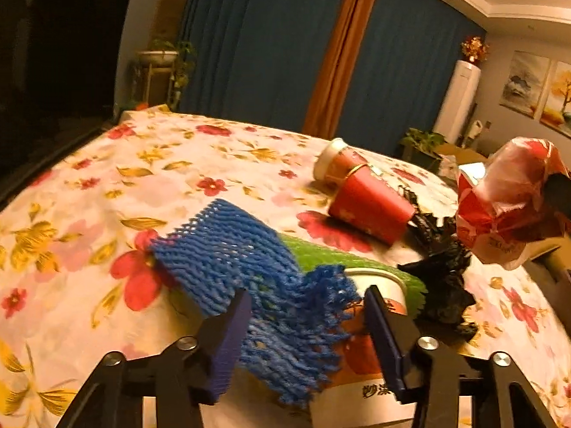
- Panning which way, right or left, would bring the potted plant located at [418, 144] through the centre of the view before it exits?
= right
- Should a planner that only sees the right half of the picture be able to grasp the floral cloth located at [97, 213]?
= no
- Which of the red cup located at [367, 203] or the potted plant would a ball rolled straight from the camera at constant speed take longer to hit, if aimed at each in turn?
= the potted plant
